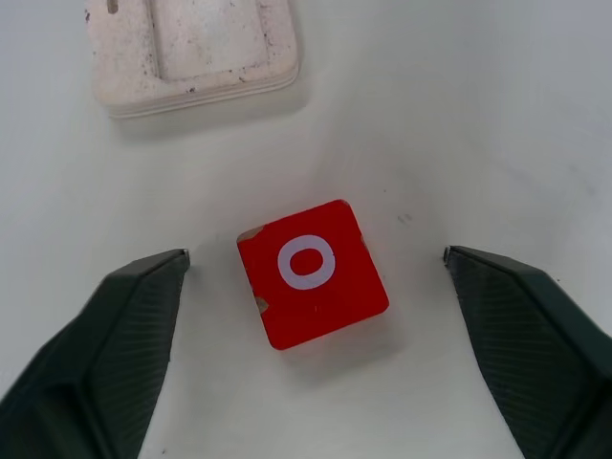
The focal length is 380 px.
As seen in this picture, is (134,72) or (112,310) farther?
(134,72)

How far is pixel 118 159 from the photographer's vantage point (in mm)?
109

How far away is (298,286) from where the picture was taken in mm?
91

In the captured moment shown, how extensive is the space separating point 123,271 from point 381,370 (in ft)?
0.219

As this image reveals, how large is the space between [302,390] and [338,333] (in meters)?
0.017

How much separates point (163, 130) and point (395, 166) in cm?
6.9

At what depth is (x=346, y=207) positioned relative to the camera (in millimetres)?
96

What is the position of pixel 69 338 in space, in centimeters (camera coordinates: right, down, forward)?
(-3.7, 1.8, 6.0)

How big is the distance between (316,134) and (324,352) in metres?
0.062

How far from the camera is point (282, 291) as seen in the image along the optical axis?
91 millimetres

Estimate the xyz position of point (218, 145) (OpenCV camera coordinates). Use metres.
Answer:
(-0.024, -0.024, 0.110)

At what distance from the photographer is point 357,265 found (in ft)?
0.304

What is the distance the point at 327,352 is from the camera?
0.100 m

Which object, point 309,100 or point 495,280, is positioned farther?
point 309,100

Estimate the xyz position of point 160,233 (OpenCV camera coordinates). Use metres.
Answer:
(-0.040, 0.001, 0.106)

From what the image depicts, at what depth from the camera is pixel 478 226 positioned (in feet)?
0.351

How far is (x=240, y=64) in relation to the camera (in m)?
0.106

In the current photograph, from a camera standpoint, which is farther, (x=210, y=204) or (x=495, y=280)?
(x=210, y=204)

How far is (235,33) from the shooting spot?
0.106m

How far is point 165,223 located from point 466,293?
0.265 feet

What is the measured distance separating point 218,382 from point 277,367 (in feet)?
0.051
